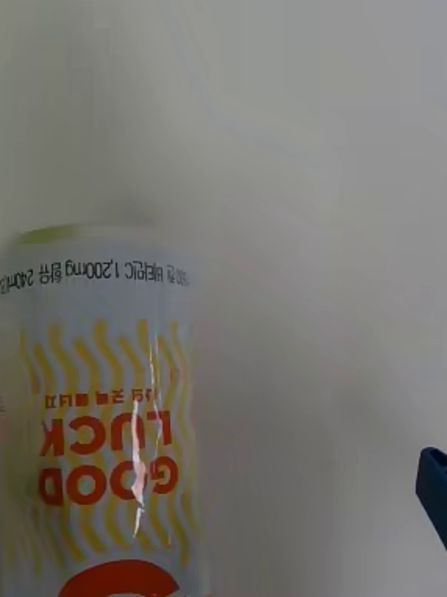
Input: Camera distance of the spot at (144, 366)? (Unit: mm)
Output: Roughly 139mm from the viewpoint.
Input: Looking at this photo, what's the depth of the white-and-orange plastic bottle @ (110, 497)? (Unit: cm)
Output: It's about 12.9cm away.
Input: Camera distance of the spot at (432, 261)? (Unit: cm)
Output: Somewhere near 20.5cm.
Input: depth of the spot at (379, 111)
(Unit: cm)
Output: I'd estimate 21.2cm.
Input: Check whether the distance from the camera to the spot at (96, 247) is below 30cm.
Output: Yes
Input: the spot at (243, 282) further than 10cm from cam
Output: Yes
